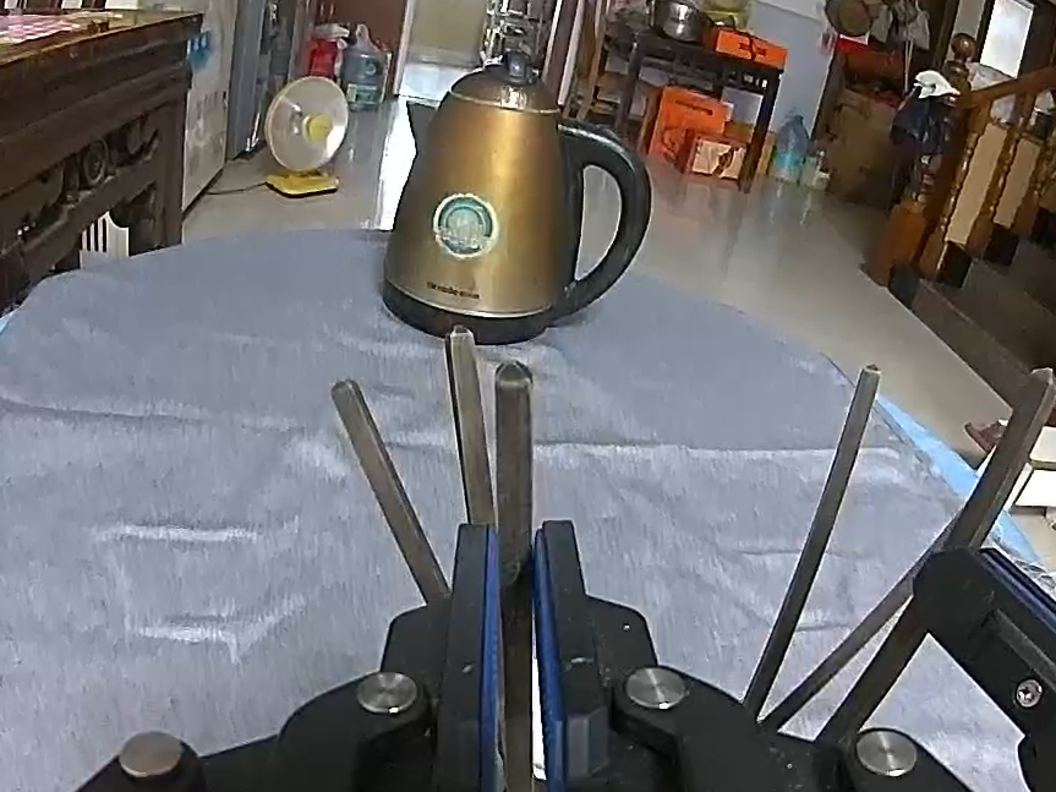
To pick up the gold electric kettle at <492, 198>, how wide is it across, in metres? 0.202 metres
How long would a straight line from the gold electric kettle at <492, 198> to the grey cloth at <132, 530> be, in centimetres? 36.5 centimetres
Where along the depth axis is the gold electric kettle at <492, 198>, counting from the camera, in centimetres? 58.7 centimetres
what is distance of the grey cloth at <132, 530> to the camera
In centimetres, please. 37.0 centimetres
